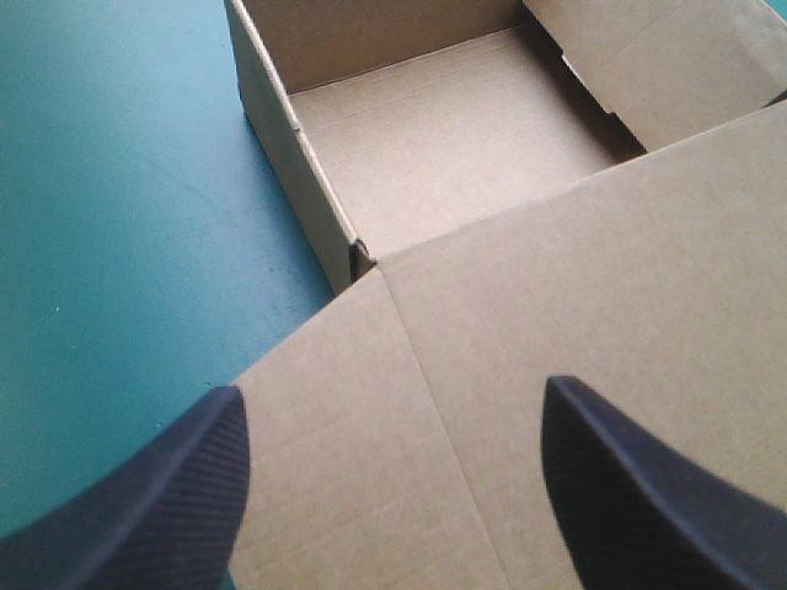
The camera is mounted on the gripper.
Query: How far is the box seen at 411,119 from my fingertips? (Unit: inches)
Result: 12.8
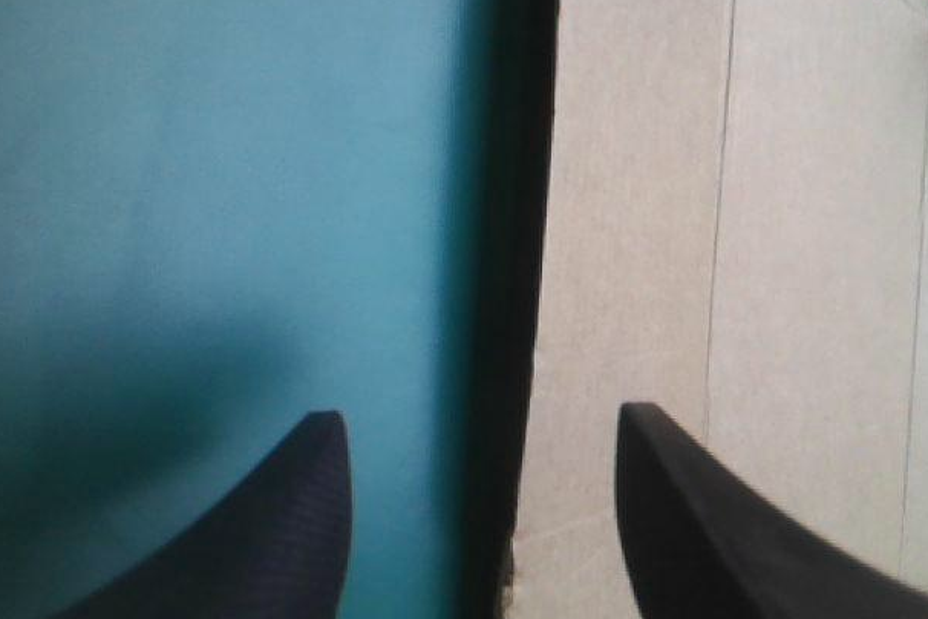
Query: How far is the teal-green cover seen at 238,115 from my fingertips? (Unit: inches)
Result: 3.0
